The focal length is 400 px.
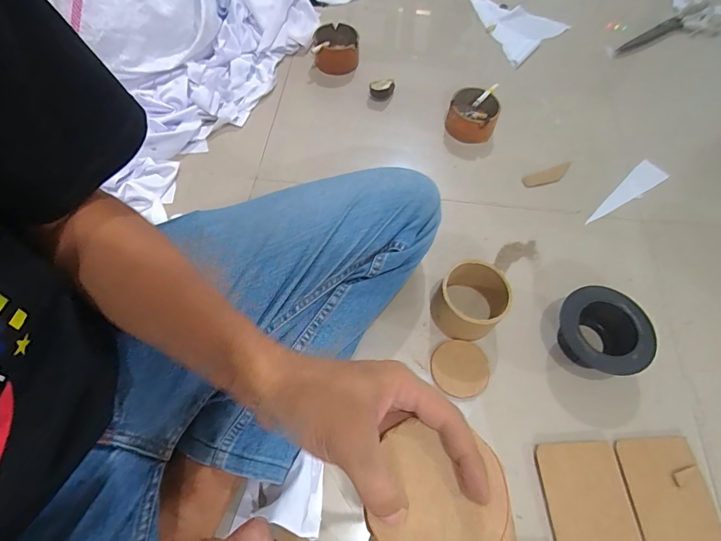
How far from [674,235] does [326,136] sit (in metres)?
0.578

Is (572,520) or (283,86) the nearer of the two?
(572,520)

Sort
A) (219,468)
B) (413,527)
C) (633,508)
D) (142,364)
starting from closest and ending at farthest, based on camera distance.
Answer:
1. (413,527)
2. (142,364)
3. (219,468)
4. (633,508)

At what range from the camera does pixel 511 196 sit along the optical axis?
2.073 ft

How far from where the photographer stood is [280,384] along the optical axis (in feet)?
0.785

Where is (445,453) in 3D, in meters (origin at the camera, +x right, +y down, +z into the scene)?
(0.053, 0.114, 0.250)

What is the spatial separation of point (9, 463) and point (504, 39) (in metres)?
1.036

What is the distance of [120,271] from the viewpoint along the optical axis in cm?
29.1

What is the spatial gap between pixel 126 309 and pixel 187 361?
0.060m

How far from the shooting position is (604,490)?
43.4cm

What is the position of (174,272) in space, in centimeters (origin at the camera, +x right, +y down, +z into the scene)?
(-13.5, 0.2, 29.0)

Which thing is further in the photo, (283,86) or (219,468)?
(283,86)

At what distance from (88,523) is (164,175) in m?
0.479

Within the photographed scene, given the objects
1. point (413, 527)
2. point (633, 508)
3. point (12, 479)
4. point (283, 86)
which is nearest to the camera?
point (413, 527)

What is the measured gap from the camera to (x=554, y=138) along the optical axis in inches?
27.02

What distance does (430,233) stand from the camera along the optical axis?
48.5 cm

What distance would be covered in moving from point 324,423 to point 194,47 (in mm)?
715

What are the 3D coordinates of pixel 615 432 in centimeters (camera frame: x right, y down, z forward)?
(29.8, 18.9, 46.6)

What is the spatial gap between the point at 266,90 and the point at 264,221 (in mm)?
404

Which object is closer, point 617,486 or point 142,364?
point 142,364

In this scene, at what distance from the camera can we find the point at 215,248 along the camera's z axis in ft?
1.321

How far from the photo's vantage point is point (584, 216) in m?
0.622

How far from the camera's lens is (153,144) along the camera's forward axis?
62.7cm
